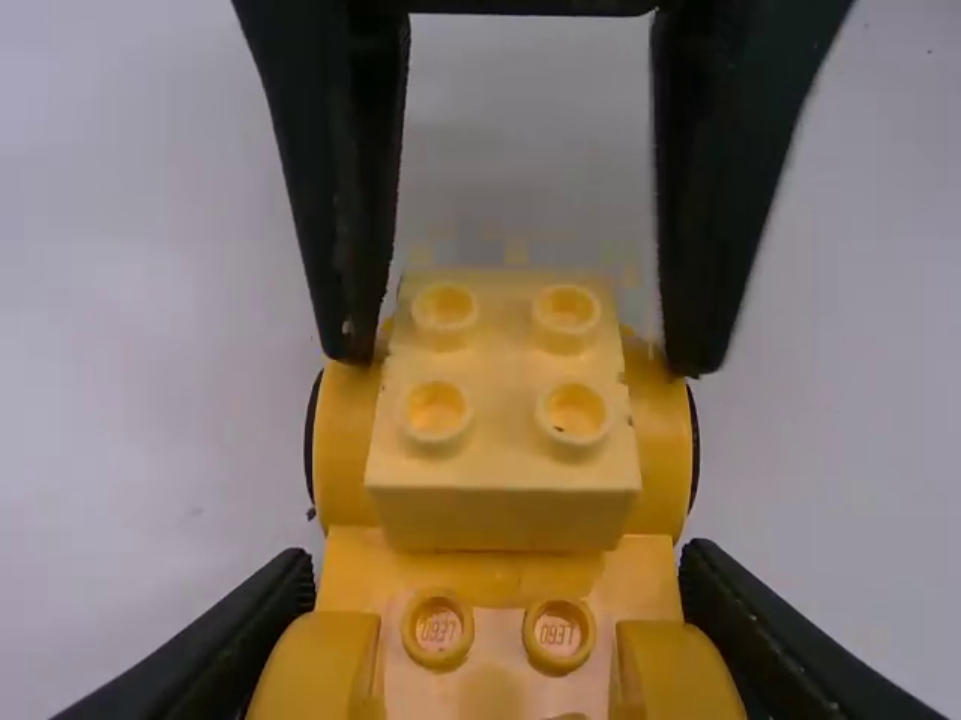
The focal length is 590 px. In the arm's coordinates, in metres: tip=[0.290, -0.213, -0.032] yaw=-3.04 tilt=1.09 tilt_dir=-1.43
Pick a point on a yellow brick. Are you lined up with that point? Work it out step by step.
Yellow brick: pixel (503, 452)
Going straight down, the gripper lands at: (496, 578)
Error right in the image ≈ 0.004 m
Error up in the image ≈ 0.006 m
Image right, in the arm's axes = (cos(yaw), sin(yaw)) = (cos(-3.04), sin(-3.04)) = (-0.995, -0.101)
Image up, in the arm's axes = (-sin(yaw), cos(yaw)) = (0.101, -0.995)
Move = error right × image right + error up × image up = 0.004 × (-0.995, -0.101) + 0.006 × (0.101, -0.995) = (-0.003, -0.006) m
New position = tip + move = (0.290, -0.213) + (-0.003, -0.006) = (0.287, -0.219) m
Distance to move = √((-0.003)² + (-0.006)²) = 0.007 m
Lined up (within 0.02 m)? 0.007 < 0.02, so yes
